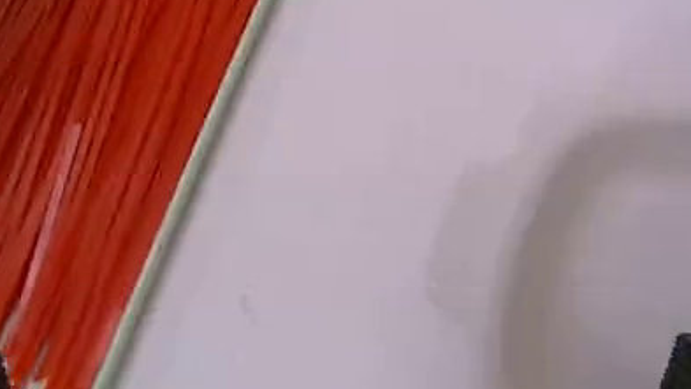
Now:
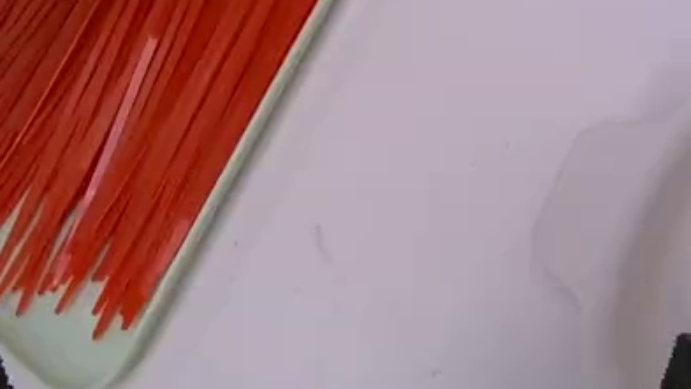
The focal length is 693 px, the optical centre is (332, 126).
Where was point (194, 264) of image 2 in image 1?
[132, 348]
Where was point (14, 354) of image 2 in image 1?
out of view
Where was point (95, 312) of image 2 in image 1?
out of view
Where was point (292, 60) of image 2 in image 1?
[204, 140]
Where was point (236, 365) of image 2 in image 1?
out of view
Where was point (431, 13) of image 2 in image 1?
[327, 79]
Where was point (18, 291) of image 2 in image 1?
out of view
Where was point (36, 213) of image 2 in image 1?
out of view
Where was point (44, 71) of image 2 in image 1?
out of view
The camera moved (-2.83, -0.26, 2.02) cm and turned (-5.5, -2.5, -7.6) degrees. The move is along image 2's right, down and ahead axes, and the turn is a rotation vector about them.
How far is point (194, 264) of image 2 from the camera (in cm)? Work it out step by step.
In image 1: (132, 348)
Lens distortion: small
With the camera's turn undone = (132, 348) rotated by (5.5, 2.5, 7.6) degrees = (146, 249)
Shift in x = 146 - 194 = -48 px
Pixels from centre = 146 - 332 = -186 px
Depth = (focal length · move right - pixels from centre · move ahead) / shift = (693 · (-2.83) - (-186) · 2.02) / (-48) = (-1961.19 - (-375.72)) / (-48) = -1585.47 / (-48) = 33.0 cm
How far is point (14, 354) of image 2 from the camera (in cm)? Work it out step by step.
In image 1: out of view, so can't triangulate
Depth by eye ≈ 33.1 cm
